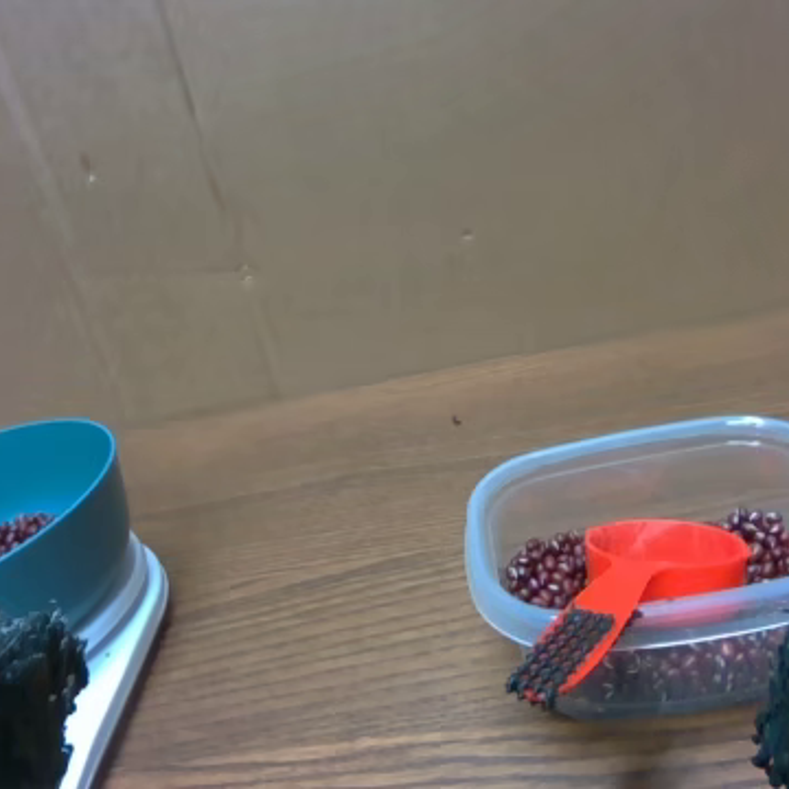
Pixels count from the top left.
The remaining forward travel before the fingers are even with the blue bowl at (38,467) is 29.2 cm.
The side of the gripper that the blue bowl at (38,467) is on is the left.
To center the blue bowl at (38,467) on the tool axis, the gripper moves 23.9 cm left and 14.6 cm down.
